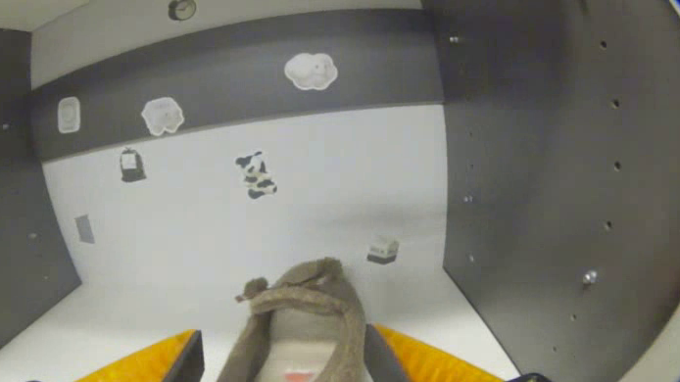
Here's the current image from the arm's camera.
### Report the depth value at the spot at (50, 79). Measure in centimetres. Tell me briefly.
In camera coordinates, the spot at (50, 79) has a depth of 24.7 cm.

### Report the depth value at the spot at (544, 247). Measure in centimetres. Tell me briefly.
In camera coordinates, the spot at (544, 247) has a depth of 16.8 cm.

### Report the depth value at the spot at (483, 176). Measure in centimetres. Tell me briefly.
In camera coordinates, the spot at (483, 176) has a depth of 25.1 cm.

